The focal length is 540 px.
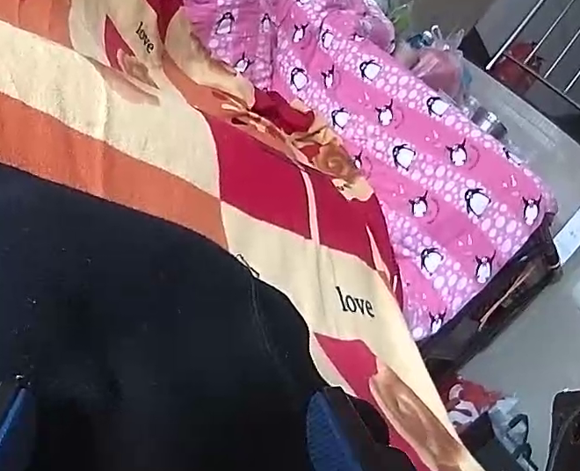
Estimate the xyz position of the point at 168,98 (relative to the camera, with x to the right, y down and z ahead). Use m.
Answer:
(-0.095, -0.111, 0.420)

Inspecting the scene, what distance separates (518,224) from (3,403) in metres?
1.018

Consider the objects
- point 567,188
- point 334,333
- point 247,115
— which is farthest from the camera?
point 567,188

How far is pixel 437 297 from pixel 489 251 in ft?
0.446

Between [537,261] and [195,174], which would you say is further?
[537,261]

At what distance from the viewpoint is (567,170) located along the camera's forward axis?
1.871 meters

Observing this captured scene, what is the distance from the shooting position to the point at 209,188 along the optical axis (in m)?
0.412

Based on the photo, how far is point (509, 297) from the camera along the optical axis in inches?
55.85

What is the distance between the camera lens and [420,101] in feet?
3.719

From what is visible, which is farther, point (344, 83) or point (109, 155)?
point (344, 83)

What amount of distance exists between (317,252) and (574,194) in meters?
1.696

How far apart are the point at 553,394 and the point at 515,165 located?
42.76 inches

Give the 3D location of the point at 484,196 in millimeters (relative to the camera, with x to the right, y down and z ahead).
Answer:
(383, -78, 1010)

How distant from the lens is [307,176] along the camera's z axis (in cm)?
55.2

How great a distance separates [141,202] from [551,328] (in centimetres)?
179.5

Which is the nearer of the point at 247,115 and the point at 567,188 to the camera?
the point at 247,115

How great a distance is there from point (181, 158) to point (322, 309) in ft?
0.591

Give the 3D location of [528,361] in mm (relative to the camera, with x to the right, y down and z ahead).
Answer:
(874, 425, 1776)

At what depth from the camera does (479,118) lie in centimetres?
127.0

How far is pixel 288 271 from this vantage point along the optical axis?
459 millimetres

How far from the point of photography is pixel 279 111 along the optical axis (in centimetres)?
119.4

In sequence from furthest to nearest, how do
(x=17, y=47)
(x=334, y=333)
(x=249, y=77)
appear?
(x=249, y=77) > (x=334, y=333) > (x=17, y=47)

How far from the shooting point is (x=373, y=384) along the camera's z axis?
0.438 meters
